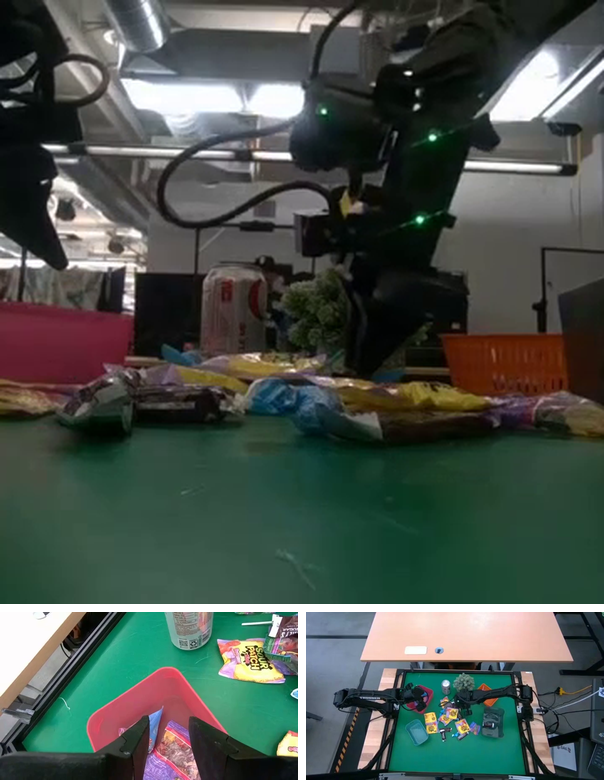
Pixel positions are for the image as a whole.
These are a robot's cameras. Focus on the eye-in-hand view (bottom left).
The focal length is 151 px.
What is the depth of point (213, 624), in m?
0.253
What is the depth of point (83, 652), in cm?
30.3
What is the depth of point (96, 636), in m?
0.308
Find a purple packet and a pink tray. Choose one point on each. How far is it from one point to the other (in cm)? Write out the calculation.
Purple packet: at (172, 752), depth ≈ 19.8 cm
Pink tray: at (154, 677), depth ≈ 17.5 cm
Gap across the image ≈ 9.8 cm
Depth gap = 19.8 - 17.5 = 2.3 cm
Total distance = sqrt(gap across the image^2 + depth gap^2) = sqrt(9.8^2 + 2.3^2) = 10.1 cm
